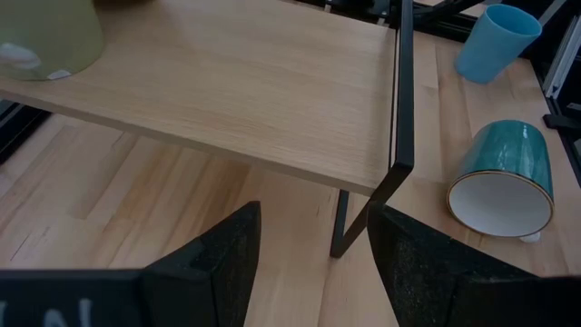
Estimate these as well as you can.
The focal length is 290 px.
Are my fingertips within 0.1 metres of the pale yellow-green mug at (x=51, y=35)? No.
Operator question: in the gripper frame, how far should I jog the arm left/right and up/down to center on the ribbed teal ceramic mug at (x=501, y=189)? 0.209 metres right, 0.072 metres down.
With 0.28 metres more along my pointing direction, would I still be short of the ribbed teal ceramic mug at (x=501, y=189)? No.
